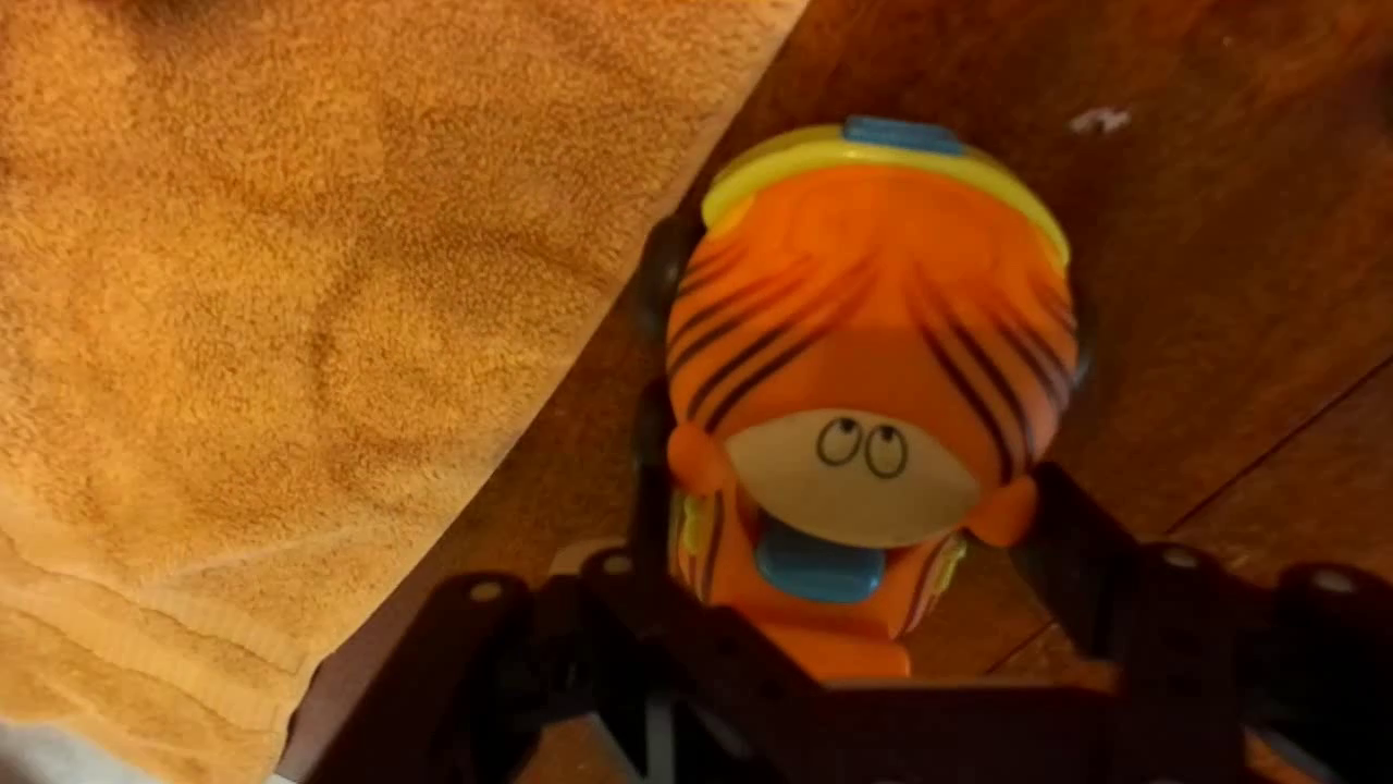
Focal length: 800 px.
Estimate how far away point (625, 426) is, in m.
0.23
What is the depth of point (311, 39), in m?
0.18
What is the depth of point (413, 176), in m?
0.19
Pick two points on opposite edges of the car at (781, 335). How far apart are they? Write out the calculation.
Physical size ≈ 9.6 cm
Endpoints: (645, 246), (1034, 503)
Size in the image = √((1034 - 645)² + (503 - 246)²) = 466 px
